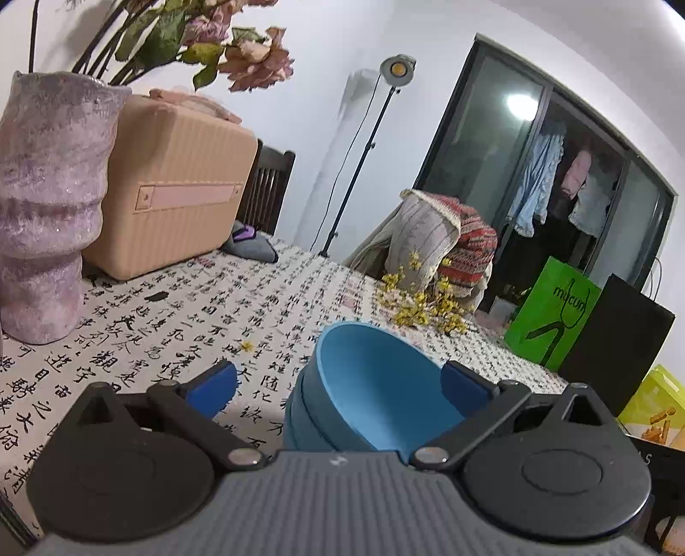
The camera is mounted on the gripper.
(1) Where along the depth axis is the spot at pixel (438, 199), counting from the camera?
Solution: Approx. 50.6 inches
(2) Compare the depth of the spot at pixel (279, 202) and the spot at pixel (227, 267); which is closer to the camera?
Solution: The spot at pixel (227, 267)
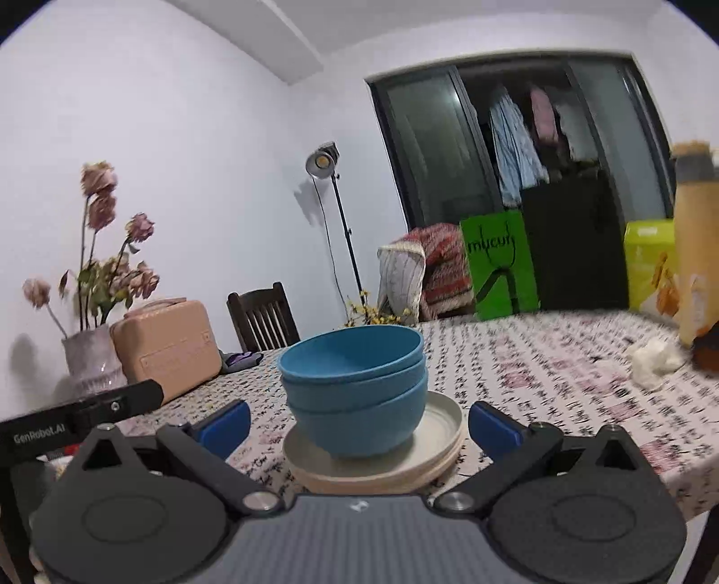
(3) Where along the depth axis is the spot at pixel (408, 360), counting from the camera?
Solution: Approx. 11.3 inches
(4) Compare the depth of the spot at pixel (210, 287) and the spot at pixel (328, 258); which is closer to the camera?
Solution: The spot at pixel (210, 287)
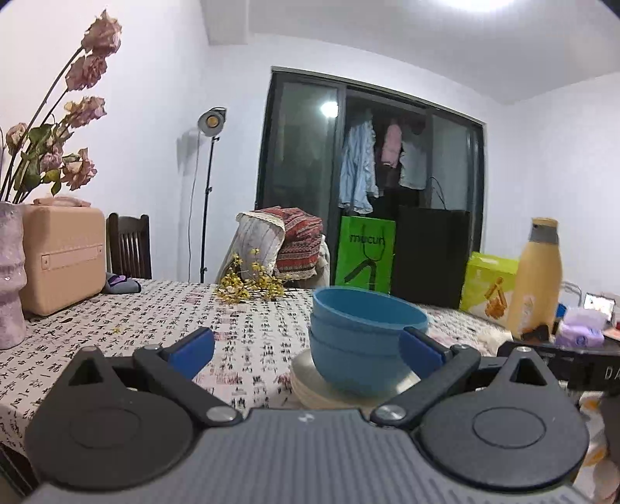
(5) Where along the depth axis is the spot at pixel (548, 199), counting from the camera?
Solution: Approx. 83.6 inches
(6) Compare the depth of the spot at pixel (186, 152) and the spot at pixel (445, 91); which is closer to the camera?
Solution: The spot at pixel (186, 152)
